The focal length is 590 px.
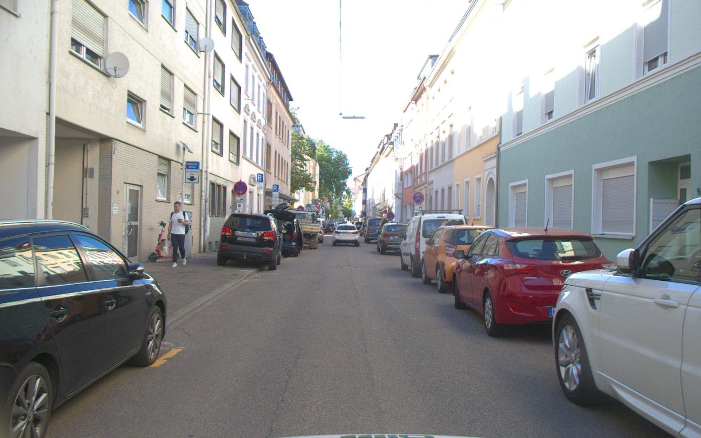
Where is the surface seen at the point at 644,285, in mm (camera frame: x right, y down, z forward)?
(2061, 480, 4211)

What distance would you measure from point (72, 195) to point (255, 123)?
24635 mm

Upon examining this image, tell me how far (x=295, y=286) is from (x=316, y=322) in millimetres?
5119

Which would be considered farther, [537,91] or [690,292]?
[537,91]

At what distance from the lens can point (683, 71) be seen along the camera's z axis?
10.8 metres

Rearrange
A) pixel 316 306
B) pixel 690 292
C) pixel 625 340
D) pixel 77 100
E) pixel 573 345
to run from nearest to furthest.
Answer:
pixel 690 292
pixel 625 340
pixel 573 345
pixel 316 306
pixel 77 100

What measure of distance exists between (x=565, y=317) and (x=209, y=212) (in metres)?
21.9

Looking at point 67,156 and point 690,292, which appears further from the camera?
point 67,156

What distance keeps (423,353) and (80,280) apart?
3.95 metres

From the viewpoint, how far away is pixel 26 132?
1074cm

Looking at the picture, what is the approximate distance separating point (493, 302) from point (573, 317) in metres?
3.05

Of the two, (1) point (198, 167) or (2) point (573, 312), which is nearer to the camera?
(2) point (573, 312)

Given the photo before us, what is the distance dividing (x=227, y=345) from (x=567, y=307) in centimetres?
409

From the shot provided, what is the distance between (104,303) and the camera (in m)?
4.73

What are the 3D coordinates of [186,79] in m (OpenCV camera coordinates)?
(-6.23, -4.74, 21.58)

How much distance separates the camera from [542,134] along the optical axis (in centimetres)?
1833

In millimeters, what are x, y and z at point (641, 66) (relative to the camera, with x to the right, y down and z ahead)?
(6067, -3024, 12531)

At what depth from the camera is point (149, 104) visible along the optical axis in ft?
57.9

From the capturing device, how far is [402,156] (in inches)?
2279

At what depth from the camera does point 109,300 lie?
4801mm

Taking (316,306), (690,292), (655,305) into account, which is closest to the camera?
(690,292)

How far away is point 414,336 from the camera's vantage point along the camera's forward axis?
790cm

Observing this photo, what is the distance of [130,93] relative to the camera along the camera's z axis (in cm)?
1630
